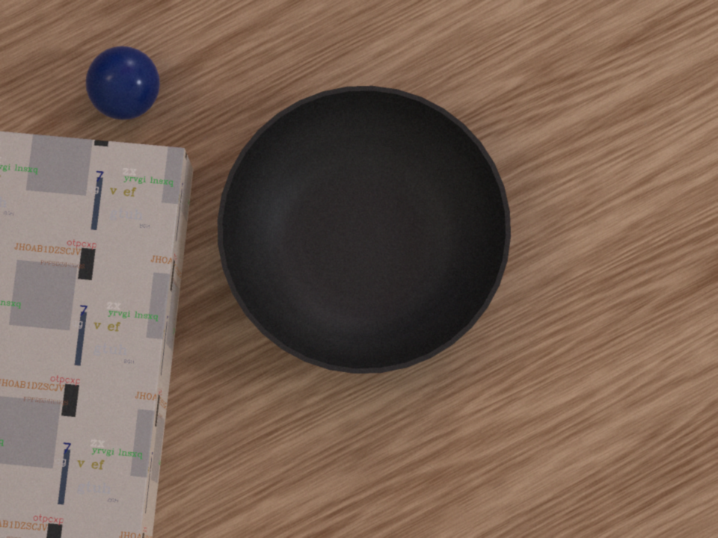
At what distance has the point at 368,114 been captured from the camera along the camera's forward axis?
3.768 ft

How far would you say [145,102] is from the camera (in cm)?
114.6

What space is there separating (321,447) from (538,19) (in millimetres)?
293

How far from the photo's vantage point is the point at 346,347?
1.130 metres

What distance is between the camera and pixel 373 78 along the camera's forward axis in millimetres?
1179

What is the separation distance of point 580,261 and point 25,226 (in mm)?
328

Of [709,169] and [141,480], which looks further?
[709,169]

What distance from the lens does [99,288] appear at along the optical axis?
3.607ft

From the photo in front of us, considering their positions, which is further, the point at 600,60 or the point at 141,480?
the point at 600,60

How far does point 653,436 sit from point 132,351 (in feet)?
1.016

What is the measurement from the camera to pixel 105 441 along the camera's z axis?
3.559 ft

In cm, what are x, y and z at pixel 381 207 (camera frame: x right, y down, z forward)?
(1.4, -3.7, 116.1)

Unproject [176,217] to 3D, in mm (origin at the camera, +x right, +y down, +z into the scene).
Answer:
(-104, -29, 1107)

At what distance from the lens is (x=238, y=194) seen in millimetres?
1133

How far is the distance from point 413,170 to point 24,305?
24.5 centimetres

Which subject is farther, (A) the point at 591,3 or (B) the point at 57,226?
(A) the point at 591,3

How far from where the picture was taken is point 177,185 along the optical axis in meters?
1.109
